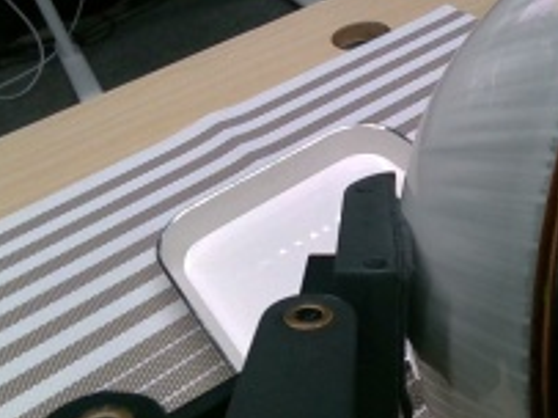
distance camera to the placemat at [4, 320]	33.5 centimetres
the point at [116, 28] observed depth	215.4 centimetres
the point at [138, 158] z distance from camera	41.9 centimetres
depth reading for the point at [548, 265]	6.0 centimetres
